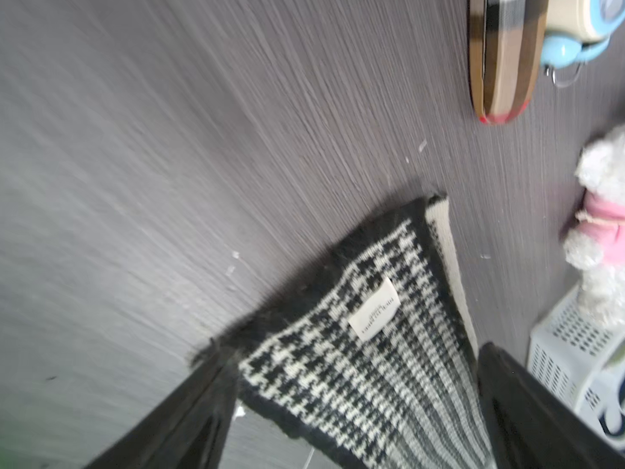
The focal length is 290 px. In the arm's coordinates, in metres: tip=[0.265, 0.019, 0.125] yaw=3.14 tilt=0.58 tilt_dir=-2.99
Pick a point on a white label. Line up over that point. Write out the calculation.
White label: at (379, 307)
Where the gripper would land: (256, 231)
Gap right in the image ≈ 0.096 m
Gap up in the image ≈ -0.097 m
Image right, in the arm's axes = (cos(yaw), sin(yaw)) = (cos(3.14), sin(3.14)) = (-1.000, 0.002)
Image up, in the arm's axes = (-sin(yaw), cos(yaw)) = (-0.002, -1.000)
Move = gap right * image right + gap up * image up = 0.096 * (-1.000, 0.002) + (-0.097) * (-0.002, -1.000) = (-0.096, 0.097) m
Target = tip + move = (0.265, 0.019) + (-0.096, 0.097) = (0.169, 0.116) m
Length of the move = sqrt((-0.096)^2 + 0.097^2) = 0.136 m
Lined up already (within 0.02 m)? 0.136 >= 0.02, so no
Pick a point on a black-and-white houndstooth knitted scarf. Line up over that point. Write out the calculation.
Black-and-white houndstooth knitted scarf: at (379, 400)
Where the gripper would land: (256, 231)
Gap right in the image ≈ 0.101 m
Gap up in the image ≈ -0.216 m
Image right, in the arm's axes = (cos(yaw), sin(yaw)) = (cos(3.14), sin(3.14)) = (-1.000, 0.002)
Image up, in the arm's axes = (-sin(yaw), cos(yaw)) = (-0.002, -1.000)
Move = gap right * image right + gap up * image up = 0.101 * (-1.000, 0.002) + (-0.216) * (-0.002, -1.000) = (-0.101, 0.216) m
Target = tip + move = (0.265, 0.019) + (-0.101, 0.216) = (0.164, 0.235) m
Length of the move = sqrt((-0.101)^2 + 0.216^2) = 0.238 m
Lined up already (within 0.02 m)? 0.238 >= 0.02, so no
